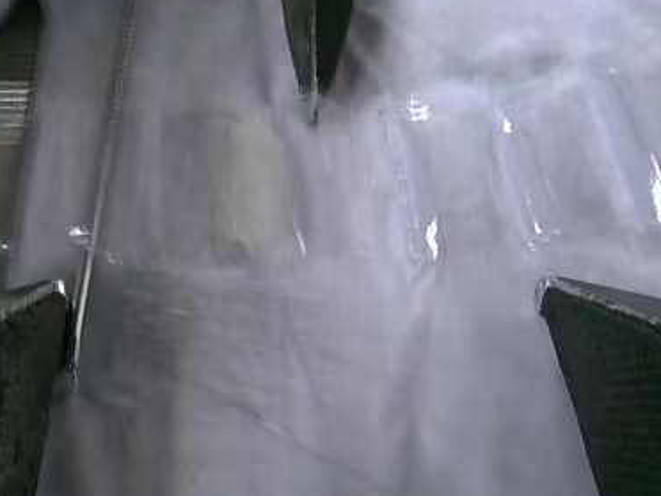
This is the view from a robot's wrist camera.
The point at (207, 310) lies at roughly 0.105 metres from the camera.
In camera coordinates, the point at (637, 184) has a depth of 0.124 metres.
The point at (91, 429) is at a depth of 0.092 metres.
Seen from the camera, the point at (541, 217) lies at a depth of 0.120 metres.
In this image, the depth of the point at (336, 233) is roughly 0.117 metres.
